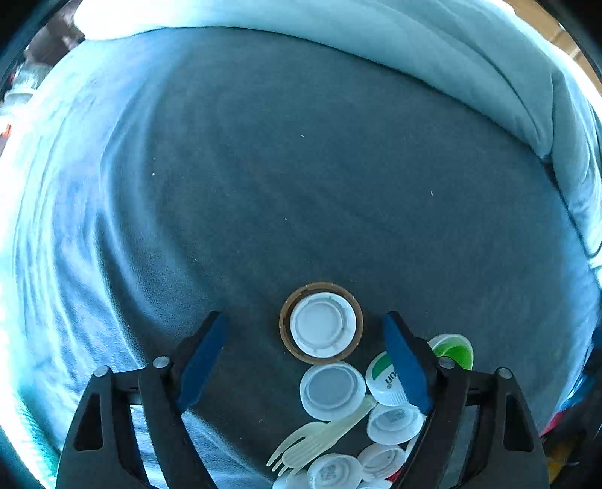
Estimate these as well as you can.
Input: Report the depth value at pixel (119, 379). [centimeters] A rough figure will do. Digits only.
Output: 6
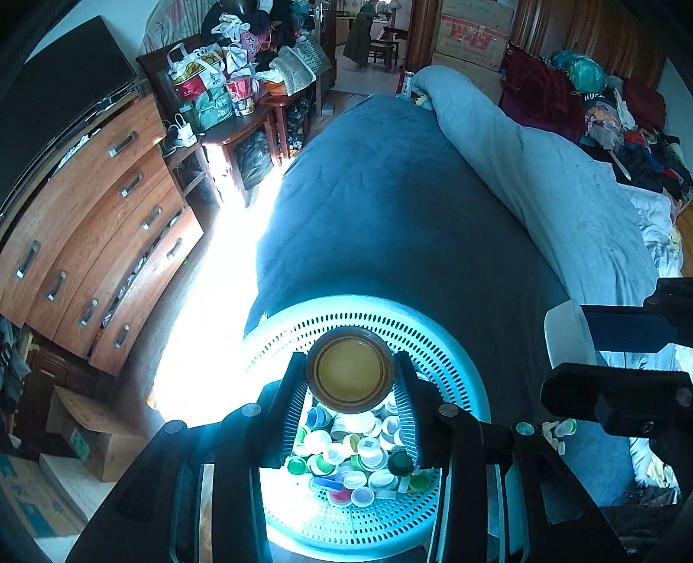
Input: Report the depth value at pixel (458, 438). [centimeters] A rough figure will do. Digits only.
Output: 6
